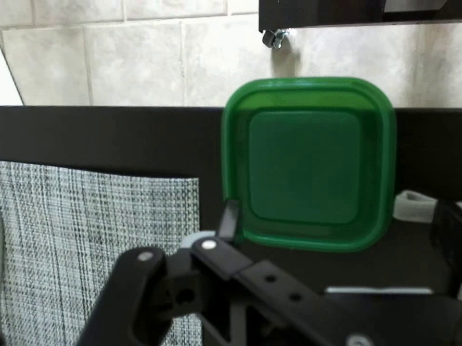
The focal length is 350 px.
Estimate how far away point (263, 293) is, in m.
0.086
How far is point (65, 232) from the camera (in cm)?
22.5
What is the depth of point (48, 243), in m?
0.232
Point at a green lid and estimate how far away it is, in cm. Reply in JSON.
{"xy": [310, 126], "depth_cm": 17.7}
